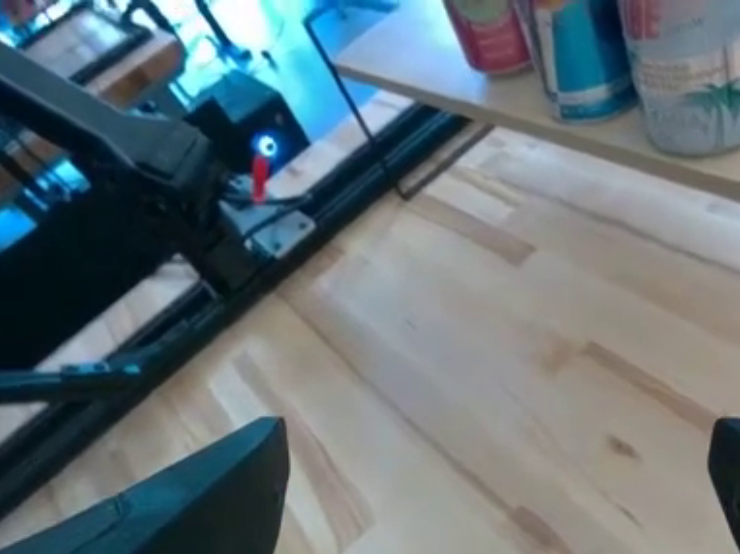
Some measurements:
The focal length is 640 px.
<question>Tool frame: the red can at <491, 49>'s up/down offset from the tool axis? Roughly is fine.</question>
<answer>Up by 9 centimeters</answer>
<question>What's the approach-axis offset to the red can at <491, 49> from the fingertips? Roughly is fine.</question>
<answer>30 centimeters</answer>
